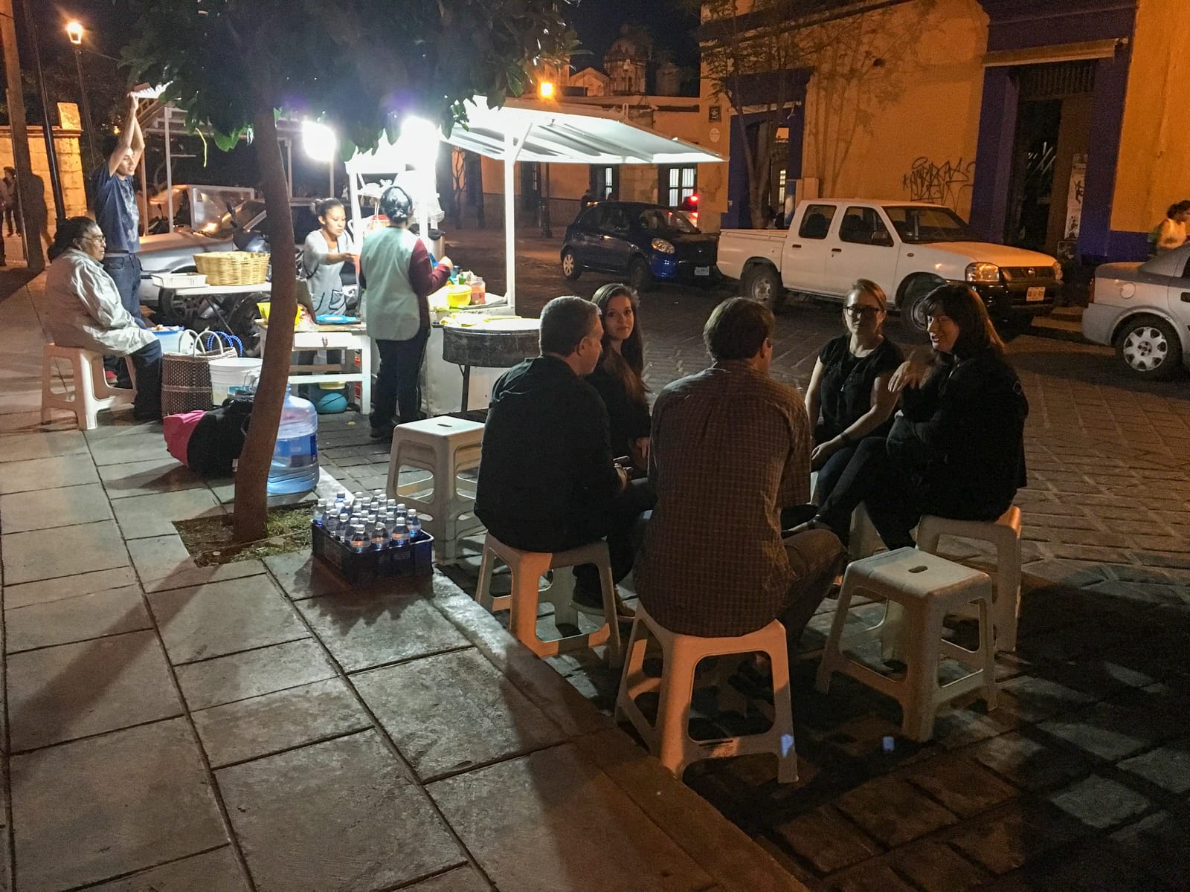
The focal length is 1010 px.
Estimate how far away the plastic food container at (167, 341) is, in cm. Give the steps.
Opposite edges: (151, 329), (184, 329)
Actual size ~ 26.7 cm
Size in the image = 184 - 151 = 33 px
Distance = focal length * actual size / size in the image = 1010 * 26.7 / 33 = 817.2 cm
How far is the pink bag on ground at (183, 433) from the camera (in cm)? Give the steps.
Opposite edges: (188, 412), (188, 466)
Actual size ~ 33.5 cm
Size in the image = 466 - 412 = 54 px
Distance = focal length * actual size / size in the image = 1010 * 33.5 / 54 = 626.6 cm
